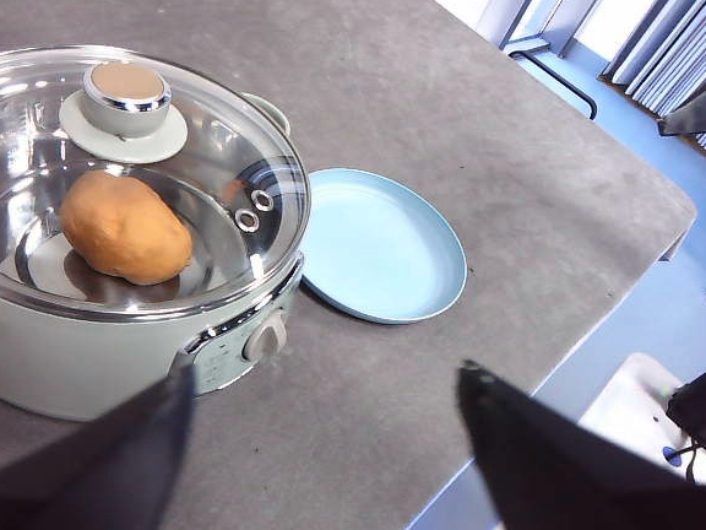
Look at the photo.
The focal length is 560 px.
[request] Left or right: which way does the plate near column 386, row 260 travel to reach the potato near column 119, row 225 in this shot?
[reply] Left
[request] Holding the camera still, in which sideways direction must the lid near column 5, row 160 be moved to be centred in the image?
[reply] Right
[request] Seen from the camera, does the plate near column 386, row 260 have to move closer or farther to get over to the potato near column 119, row 225?
[reply] Closer
[request] The plate near column 386, row 260 is fixed. To meet it, should the lid near column 5, row 160 go farther from the camera or closer to the camera? Reply with one of those two words.
[reply] Farther
[request] To get to the lid near column 5, row 160, what vertical direction in the photo does the plate near column 386, row 260 need to move in?
[reply] Up
